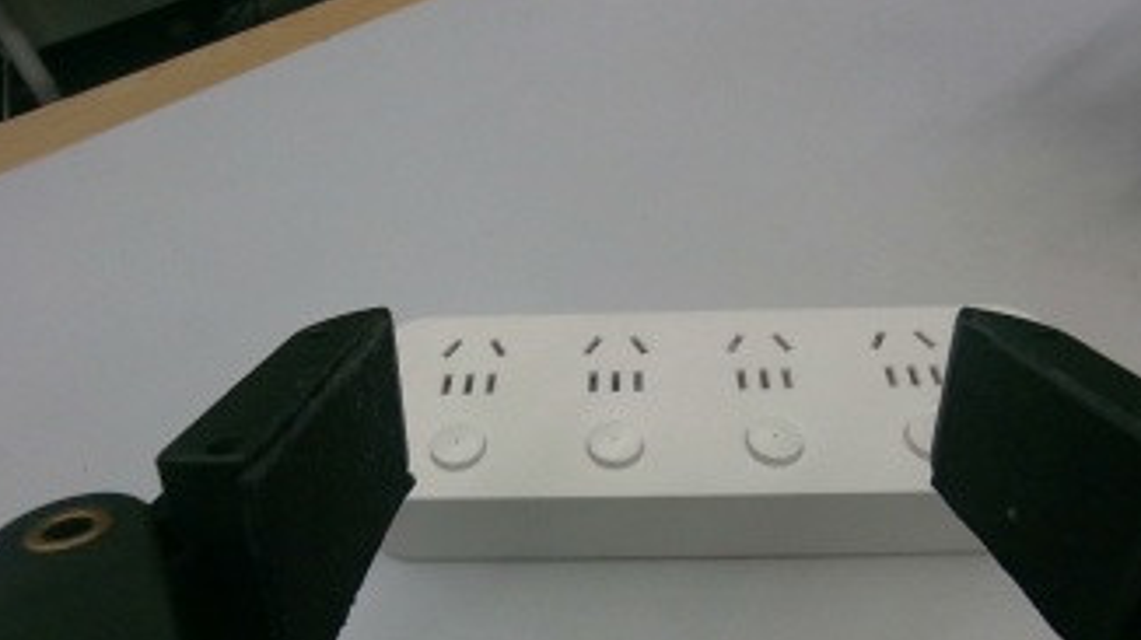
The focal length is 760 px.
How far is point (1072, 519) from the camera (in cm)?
8.3
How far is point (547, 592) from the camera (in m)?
0.21
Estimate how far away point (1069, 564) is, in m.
0.08
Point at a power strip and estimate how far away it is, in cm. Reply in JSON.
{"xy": [649, 431], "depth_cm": 20.6}
